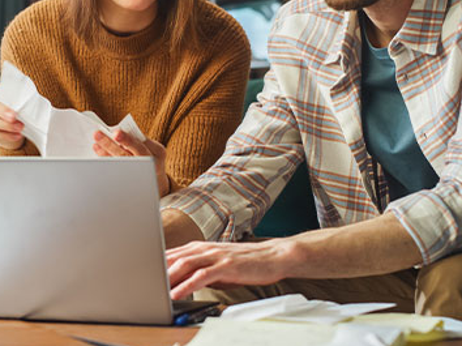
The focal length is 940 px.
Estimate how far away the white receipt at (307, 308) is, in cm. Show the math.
Opposite edges: (231, 306), (383, 310)
Real size across the view ≈ 16.7 cm
Size in pixels = sqrt((383 - 231)^2 + (310 - 306)^2) = 152 px
Distance = focal length * real size / size in pixels = 940 * 16.7 / 152 = 103.3 cm
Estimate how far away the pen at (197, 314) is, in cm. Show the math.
Opposite edges: (172, 323), (221, 309)
Real size across the view ≈ 5.8 cm
Size in pixels = sqrt((221 - 172)^2 + (323 - 309)^2) = 51 px
Distance = focal length * real size / size in pixels = 940 * 5.8 / 51 = 106.9 cm
